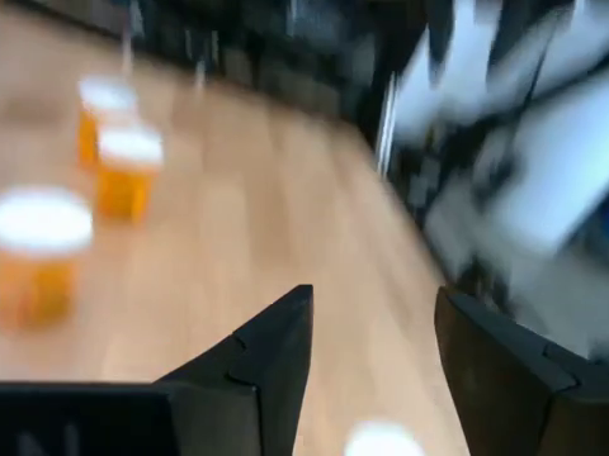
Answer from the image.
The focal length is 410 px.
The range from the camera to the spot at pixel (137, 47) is 0.673 m.
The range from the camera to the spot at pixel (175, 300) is 0.310 m.
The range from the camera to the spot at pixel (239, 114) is 0.649 m.
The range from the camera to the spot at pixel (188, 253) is 0.355 m.
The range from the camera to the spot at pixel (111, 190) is 0.334 m.
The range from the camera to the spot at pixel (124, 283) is 0.305 m.
